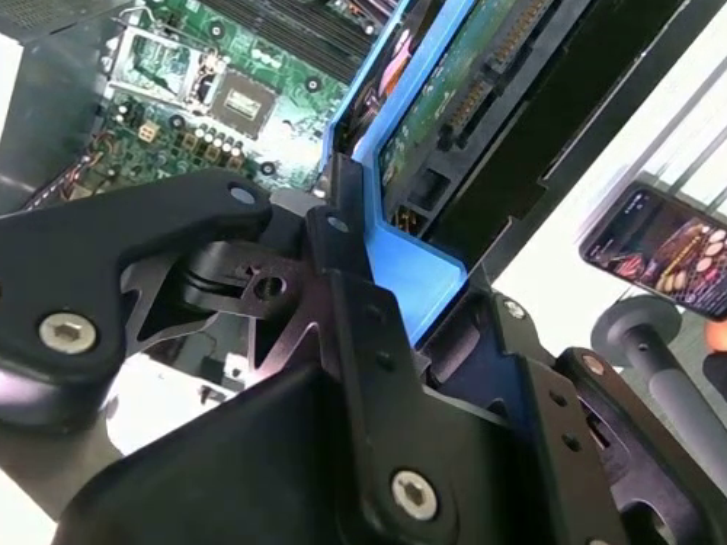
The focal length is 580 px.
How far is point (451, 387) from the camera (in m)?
0.122
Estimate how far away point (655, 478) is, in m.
0.096
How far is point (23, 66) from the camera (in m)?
0.275
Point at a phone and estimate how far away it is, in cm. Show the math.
Pixel: (660, 244)
Edge pixels: (660, 296), (701, 214)
Span in pixels = sqrt((701 - 660)^2 + (296 - 214)^2) = 92 px
Real span ≈ 7.9 cm
Distance from the camera = focal length * real span / span in pixels = 580 * 7.9 / 92 = 49.8 cm
